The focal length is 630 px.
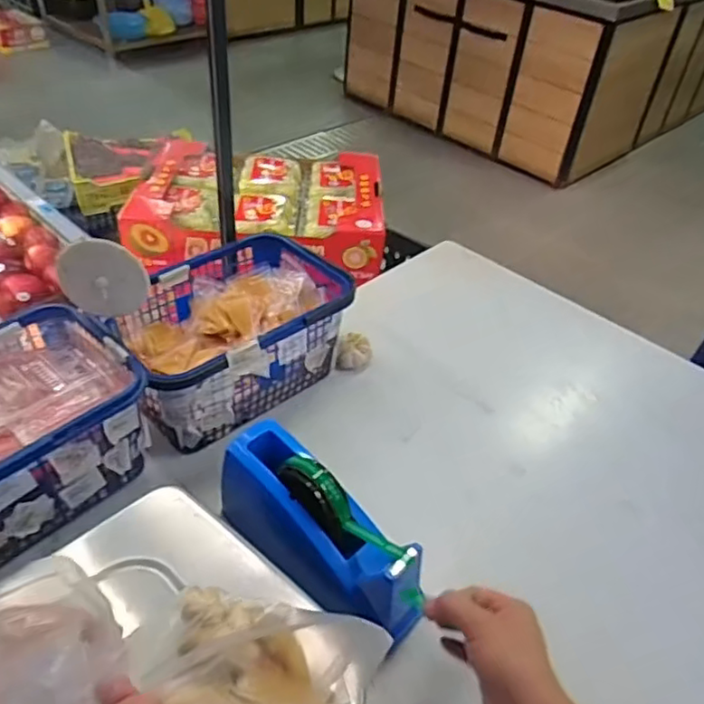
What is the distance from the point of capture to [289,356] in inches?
27.91

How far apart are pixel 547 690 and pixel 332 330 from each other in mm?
443

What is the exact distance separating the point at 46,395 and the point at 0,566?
0.523 feet

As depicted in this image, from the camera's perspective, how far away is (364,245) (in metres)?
1.195

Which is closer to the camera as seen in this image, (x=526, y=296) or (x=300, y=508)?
(x=300, y=508)

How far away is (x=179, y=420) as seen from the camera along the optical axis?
2.132ft

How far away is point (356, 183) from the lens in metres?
1.361

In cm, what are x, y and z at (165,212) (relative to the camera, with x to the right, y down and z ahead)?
(-35.0, -26.2, 117.5)

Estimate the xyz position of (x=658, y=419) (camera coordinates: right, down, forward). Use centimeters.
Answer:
(40.9, 9.0, 83.8)

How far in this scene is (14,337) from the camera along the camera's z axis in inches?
24.94

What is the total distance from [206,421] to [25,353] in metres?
0.192

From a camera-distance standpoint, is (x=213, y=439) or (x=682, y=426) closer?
(x=213, y=439)

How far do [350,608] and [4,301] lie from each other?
3.383ft

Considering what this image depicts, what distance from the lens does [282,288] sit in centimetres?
78.4

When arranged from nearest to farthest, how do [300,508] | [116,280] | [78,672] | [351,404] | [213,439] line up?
[78,672], [300,508], [116,280], [213,439], [351,404]

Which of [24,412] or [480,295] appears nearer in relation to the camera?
[24,412]

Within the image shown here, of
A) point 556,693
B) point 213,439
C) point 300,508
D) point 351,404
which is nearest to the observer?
point 556,693

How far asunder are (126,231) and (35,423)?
2.213 ft

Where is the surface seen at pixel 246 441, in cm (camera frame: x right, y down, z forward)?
(-10.4, 8.8, 61.8)

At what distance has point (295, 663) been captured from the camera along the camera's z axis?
374 millimetres

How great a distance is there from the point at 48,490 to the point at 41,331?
0.173m

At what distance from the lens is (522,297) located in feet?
3.289

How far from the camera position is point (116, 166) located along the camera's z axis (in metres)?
2.236
